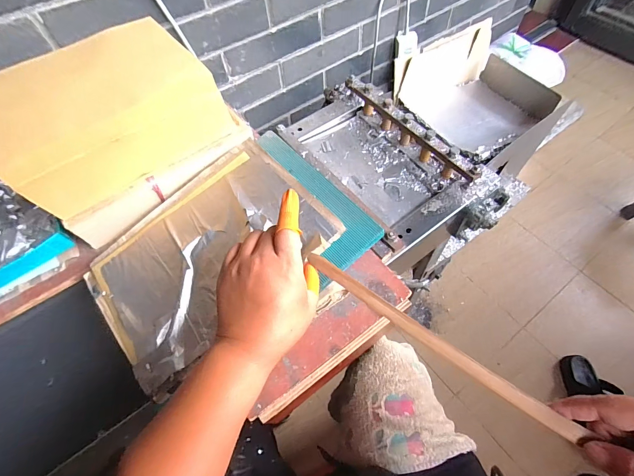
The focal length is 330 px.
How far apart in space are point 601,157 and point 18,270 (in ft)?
6.00

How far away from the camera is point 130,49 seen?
463mm

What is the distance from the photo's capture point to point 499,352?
93.5 cm

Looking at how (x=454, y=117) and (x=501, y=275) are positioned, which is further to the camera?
(x=501, y=275)

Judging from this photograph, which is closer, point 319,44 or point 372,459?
point 372,459

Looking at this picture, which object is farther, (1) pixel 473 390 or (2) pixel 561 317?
(2) pixel 561 317

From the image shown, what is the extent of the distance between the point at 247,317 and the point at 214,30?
22.33 inches

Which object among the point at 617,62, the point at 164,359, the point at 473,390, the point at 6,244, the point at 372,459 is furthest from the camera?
the point at 617,62

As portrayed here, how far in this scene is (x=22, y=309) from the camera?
0.44 m

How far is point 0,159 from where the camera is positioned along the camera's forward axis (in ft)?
1.18

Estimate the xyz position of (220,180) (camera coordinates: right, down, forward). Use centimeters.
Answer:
(-12.9, -7.7, 45.4)

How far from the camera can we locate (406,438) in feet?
1.30

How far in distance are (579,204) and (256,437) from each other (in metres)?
1.38

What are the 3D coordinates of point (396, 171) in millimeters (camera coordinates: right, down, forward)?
(133, -110, 539)

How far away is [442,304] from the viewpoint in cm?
102.9

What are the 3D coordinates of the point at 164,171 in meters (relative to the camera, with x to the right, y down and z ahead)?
(-0.205, -0.089, 0.461)

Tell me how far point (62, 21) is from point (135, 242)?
1.097 ft

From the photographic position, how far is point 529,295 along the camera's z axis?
1017 millimetres

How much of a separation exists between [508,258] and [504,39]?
0.78 meters

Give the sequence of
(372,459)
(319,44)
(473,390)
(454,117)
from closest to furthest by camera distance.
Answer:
(372,459), (454,117), (319,44), (473,390)

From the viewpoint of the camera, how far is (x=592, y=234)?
1.10 meters

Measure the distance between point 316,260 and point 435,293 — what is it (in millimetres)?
835

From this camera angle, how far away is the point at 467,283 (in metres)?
1.07
